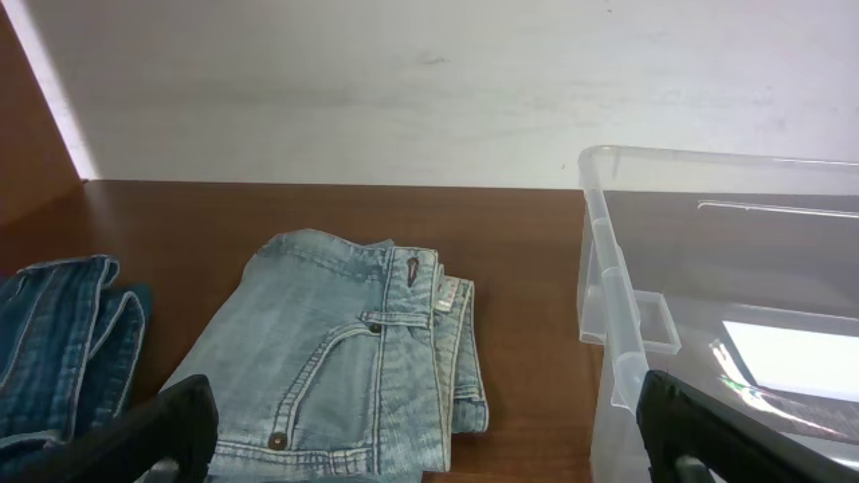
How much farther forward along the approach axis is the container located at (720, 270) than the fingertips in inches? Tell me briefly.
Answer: Roughly 10.4 inches.
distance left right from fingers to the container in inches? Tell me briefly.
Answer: 10.1 inches to the right.
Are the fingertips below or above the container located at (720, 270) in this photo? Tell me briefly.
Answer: The fingertips appear below the container located at (720, 270) in the photo.
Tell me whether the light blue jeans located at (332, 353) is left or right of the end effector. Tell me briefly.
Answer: For the light blue jeans located at (332, 353), it's left.
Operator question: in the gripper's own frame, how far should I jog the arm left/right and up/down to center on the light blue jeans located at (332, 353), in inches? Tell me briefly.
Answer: Shift 2.6 inches to the left and 5.0 inches down.
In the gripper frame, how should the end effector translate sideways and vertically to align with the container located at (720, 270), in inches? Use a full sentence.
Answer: Move the gripper 10.1 inches to the right and 4.7 inches down.
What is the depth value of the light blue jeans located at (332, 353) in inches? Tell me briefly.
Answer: Approximately 11.7 inches.
